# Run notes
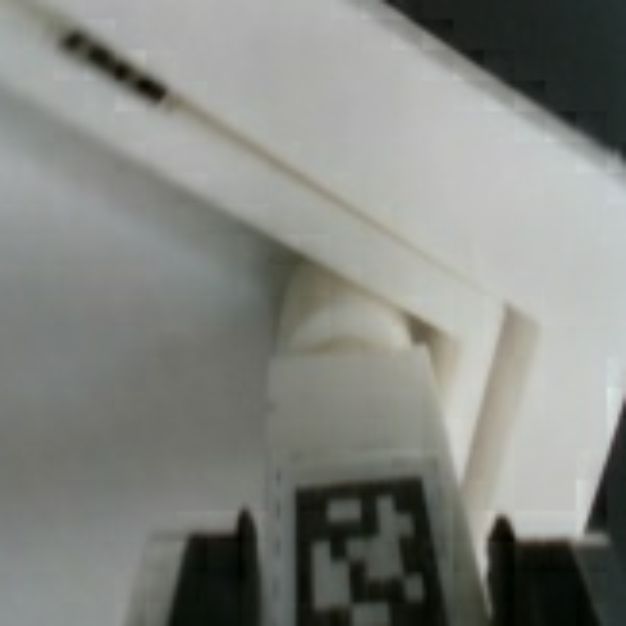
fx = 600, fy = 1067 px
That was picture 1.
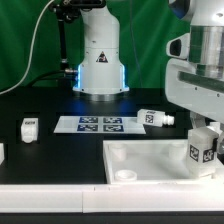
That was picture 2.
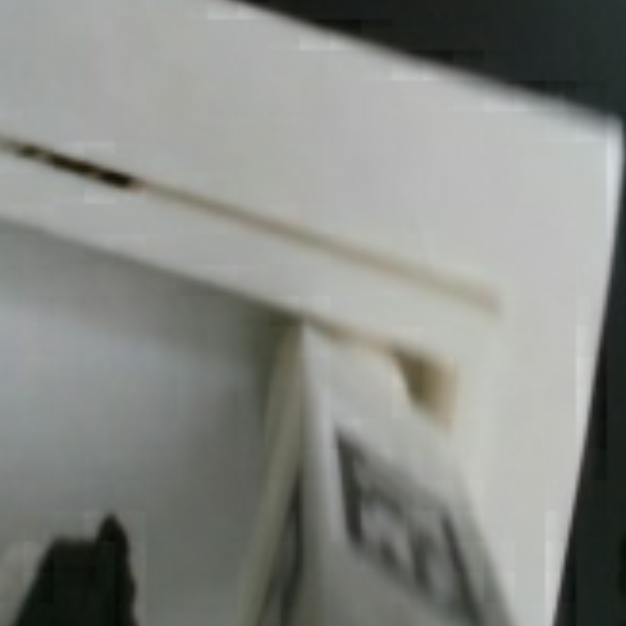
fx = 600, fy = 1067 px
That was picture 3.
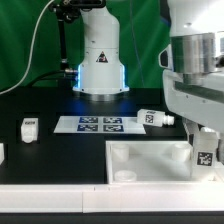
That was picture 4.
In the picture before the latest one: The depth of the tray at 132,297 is 14 centimetres.
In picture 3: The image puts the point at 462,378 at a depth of 11 centimetres.
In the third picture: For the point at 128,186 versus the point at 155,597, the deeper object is the point at 155,597.
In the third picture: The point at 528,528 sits 12 centimetres from the camera.
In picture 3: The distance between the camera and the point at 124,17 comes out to 10 centimetres.
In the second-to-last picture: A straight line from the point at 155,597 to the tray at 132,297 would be 4 centimetres long.
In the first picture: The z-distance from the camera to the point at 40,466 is 15 centimetres.
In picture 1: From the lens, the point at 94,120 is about 11 centimetres away.
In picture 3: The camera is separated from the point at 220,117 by 11 centimetres.
